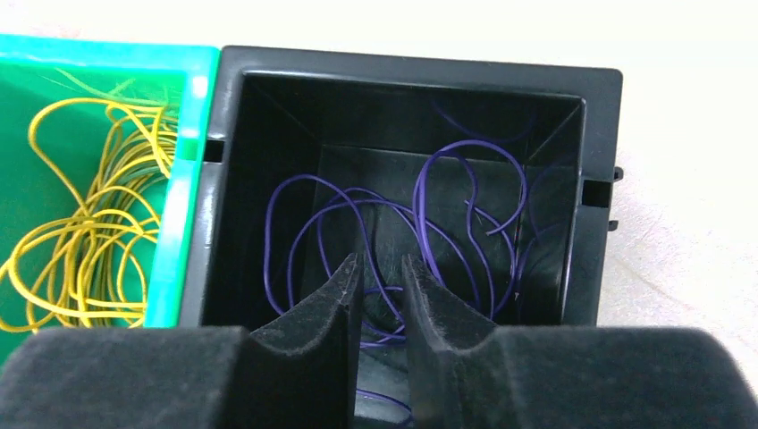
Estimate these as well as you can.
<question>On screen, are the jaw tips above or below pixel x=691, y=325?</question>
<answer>above</answer>
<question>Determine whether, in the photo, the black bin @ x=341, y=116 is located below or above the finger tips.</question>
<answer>above</answer>
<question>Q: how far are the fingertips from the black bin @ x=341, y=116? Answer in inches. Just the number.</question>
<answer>2.2</answer>
